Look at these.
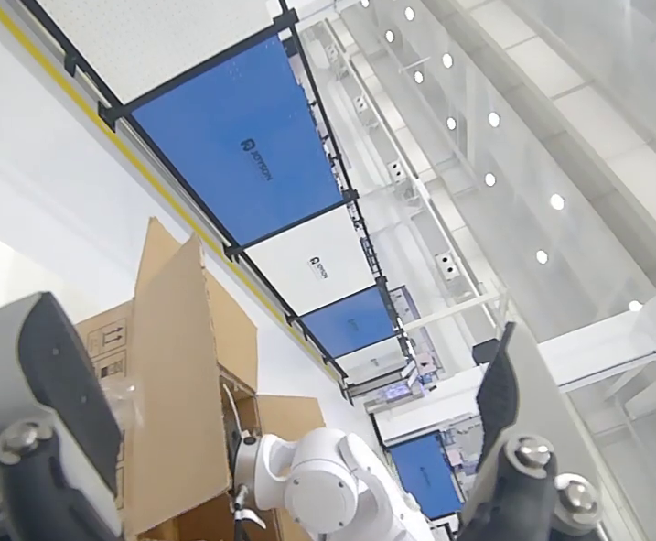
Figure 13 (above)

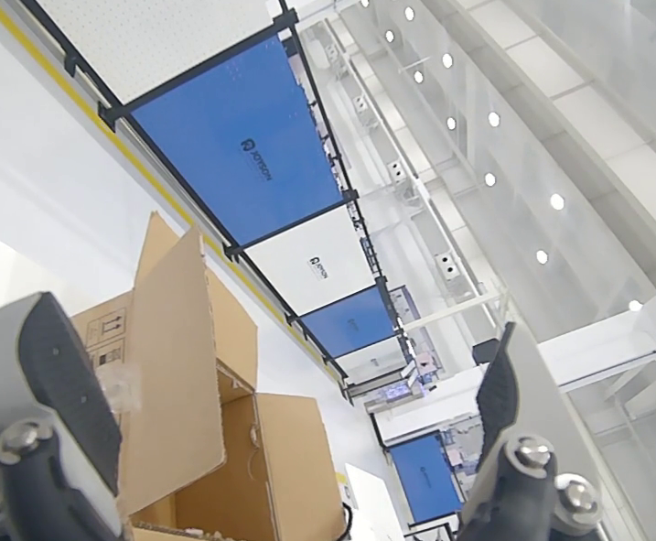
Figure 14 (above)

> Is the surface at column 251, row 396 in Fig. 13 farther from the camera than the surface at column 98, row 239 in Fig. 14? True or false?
false
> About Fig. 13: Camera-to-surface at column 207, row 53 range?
7.6 feet
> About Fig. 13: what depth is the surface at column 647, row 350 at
16.6 feet
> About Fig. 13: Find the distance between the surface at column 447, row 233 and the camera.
24.3 feet
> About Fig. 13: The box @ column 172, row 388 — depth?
1.0 feet
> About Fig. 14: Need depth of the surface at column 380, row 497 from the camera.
7.1 feet
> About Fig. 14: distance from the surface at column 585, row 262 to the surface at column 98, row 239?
20.3 feet
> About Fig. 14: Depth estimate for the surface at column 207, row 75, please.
7.9 feet
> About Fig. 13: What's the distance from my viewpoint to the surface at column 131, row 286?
6.5 feet
